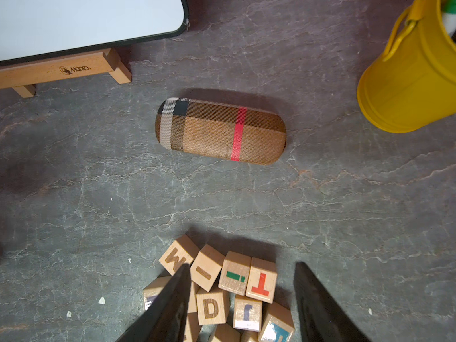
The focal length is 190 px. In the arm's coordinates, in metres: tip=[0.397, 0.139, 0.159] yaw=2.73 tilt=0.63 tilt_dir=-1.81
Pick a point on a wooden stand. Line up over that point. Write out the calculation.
Wooden stand: at (50, 69)
Where the gripper would land: (256, 231)
Gap right in the image ≈ -0.244 m
Gap up in the image ≈ 0.178 m
Image right, in the arm's axes = (cos(yaw), sin(yaw)) = (cos(2.73), sin(2.73)) = (-0.916, 0.400)
Image up, in the arm's axes = (-sin(yaw), cos(yaw)) = (-0.400, -0.916)
Move = gap right · image right + gap up · image up = -0.244 · (-0.916, 0.400) + 0.178 · (-0.400, -0.916) = (0.152, -0.261) m
Target = tip + move = (0.397, 0.139) + (0.152, -0.261) = (0.549, -0.122) m
Distance to move = √(0.152² + (-0.261)²) = 0.302 m
Lined up to begin with (within 0.02 m)? 0.302 ≥ 0.02, so no
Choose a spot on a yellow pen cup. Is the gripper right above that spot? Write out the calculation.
Yellow pen cup: at (421, 82)
Where the gripper would land: (256, 231)
Gap right in the image ≈ 0.141 m
Gap up in the image ≈ 0.126 m
Image right, in the arm's axes = (cos(yaw), sin(yaw)) = (cos(2.73), sin(2.73)) = (-0.916, 0.400)
Image up, in the arm's axes = (-sin(yaw), cos(yaw)) = (-0.400, -0.916)
Move = gap right · image right + gap up · image up = 0.141 · (-0.916, 0.400) + 0.126 · (-0.400, -0.916) = (-0.180, -0.059) m
Target = tip + move = (0.397, 0.139) + (-0.180, -0.059) = (0.217, 0.080) m
Distance to move = √((-0.180)² + (-0.059)²) = 0.189 m
Lined up (within 0.02 m)? 0.189 ≥ 0.02, so no
